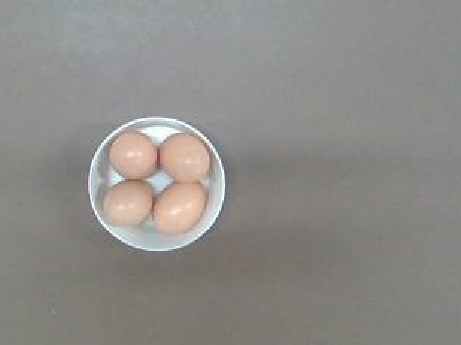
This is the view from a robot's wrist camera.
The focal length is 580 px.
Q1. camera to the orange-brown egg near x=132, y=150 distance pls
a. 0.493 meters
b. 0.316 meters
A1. a

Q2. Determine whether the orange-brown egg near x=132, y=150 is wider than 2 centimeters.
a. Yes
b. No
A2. a

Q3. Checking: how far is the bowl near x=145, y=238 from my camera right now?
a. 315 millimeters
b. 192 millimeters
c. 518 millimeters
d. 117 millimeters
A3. c

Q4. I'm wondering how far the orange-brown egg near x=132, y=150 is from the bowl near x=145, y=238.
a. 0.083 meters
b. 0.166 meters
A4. a

